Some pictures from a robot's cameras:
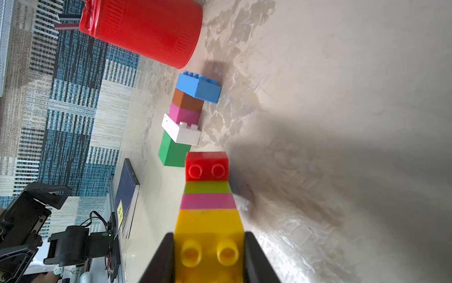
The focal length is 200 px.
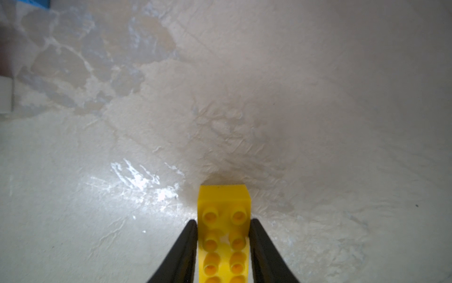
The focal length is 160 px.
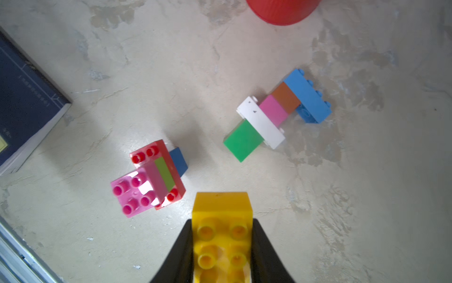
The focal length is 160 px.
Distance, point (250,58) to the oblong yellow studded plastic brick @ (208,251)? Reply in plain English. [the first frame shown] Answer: The 3D distance between point (250,58) and the oblong yellow studded plastic brick @ (208,251) comes to 6.8 inches.
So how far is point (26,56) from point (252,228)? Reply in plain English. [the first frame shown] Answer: Point (252,228) lies at a distance from point (26,56) of about 32.7 inches.
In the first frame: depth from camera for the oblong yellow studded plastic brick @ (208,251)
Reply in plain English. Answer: The oblong yellow studded plastic brick @ (208,251) has a depth from the camera of 3.3 inches.
